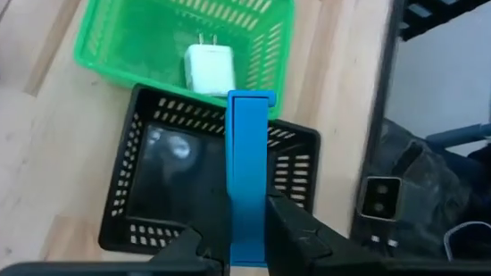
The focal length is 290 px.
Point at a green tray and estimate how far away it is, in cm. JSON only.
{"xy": [144, 21], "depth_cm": 25.5}
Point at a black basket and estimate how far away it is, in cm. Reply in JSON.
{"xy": [168, 176], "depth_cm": 24.8}
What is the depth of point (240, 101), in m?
0.093
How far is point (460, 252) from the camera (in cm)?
60.2
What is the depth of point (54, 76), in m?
0.229
